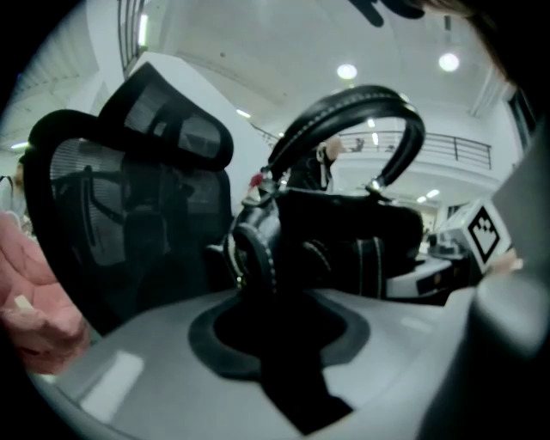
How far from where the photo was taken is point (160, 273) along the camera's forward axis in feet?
0.57

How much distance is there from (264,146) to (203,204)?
321.8 cm

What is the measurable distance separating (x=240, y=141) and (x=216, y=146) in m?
2.61

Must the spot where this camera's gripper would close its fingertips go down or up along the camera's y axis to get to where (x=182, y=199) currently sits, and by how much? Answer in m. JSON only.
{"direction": "up", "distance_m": 0.100}

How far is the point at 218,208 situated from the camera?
0.39 m

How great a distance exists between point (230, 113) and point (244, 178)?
4.774 feet

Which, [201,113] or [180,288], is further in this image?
[201,113]

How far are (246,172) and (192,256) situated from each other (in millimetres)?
2622

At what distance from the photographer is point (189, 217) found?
0.895ft

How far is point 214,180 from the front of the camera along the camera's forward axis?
0.38m

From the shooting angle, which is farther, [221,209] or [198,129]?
[221,209]

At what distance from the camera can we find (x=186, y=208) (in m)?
0.27

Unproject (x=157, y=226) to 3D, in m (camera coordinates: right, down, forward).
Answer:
(-0.217, 0.011, 0.189)

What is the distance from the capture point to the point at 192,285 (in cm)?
23.9

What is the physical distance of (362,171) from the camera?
11.771 feet

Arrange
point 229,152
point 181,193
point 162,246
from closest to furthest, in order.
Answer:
point 162,246
point 181,193
point 229,152

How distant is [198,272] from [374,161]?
15.654 feet

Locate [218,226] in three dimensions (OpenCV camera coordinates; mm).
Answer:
(-176, 19, 379)

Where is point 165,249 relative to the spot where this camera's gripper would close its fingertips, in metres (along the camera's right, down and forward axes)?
(-0.215, 0.002, 0.086)

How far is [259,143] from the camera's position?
2.88 meters

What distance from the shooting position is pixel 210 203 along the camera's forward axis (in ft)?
1.17

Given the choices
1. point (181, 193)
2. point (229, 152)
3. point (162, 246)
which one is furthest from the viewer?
point (229, 152)

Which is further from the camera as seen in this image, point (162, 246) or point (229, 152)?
point (229, 152)

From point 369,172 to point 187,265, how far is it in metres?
4.78

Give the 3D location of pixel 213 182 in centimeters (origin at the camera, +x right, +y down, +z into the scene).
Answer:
(-19.8, -12.0, 38.0)

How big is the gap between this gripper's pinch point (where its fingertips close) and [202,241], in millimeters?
275
